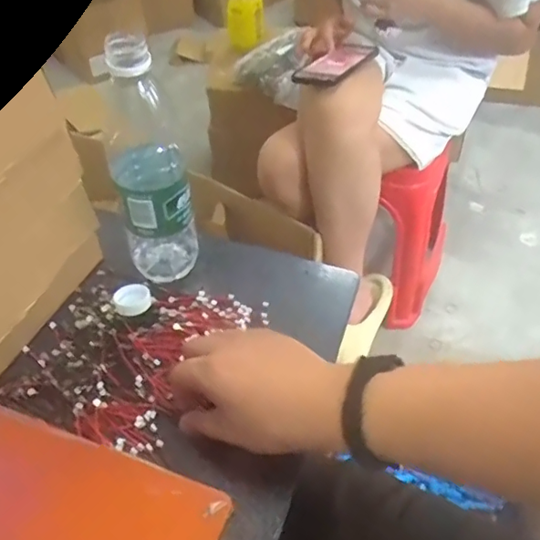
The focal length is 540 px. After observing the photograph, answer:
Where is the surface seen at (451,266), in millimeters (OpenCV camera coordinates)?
(460, -8, 1379)

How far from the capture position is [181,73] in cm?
207.1

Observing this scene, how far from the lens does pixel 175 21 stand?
2.227m

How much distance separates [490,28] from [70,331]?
0.831 meters

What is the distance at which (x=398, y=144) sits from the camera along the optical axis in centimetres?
95.9

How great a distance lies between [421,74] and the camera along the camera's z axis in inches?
37.55

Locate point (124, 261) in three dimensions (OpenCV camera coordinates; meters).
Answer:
(-0.139, -0.008, 0.520)

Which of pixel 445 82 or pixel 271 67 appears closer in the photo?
pixel 445 82

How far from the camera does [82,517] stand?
0.919ft

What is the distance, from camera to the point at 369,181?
34.96 inches

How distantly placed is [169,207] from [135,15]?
1.905 m

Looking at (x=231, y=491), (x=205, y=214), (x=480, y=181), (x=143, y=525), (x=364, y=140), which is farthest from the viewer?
(x=480, y=181)

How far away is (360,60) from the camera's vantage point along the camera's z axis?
0.876 meters

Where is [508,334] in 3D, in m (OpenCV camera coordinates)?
(0.580, 0.156, 1.320)

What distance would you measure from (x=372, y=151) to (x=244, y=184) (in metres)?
0.662

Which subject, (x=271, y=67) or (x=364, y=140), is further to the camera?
(x=271, y=67)

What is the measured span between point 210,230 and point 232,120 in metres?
0.456

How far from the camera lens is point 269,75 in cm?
130.6

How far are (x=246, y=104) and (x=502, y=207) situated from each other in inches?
30.42

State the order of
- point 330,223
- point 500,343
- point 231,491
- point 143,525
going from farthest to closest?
point 500,343 > point 330,223 > point 231,491 > point 143,525

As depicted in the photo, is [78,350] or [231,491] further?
[78,350]

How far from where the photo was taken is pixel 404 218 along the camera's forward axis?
3.673ft

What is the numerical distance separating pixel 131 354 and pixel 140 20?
197.1cm
